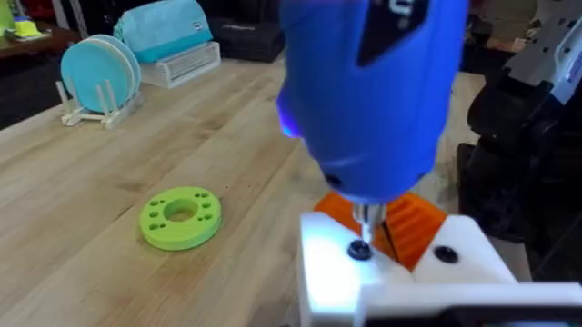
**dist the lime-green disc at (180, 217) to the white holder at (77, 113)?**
About 0.333 meters.

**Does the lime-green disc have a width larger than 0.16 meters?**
No.

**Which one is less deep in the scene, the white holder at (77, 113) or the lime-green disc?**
The lime-green disc.

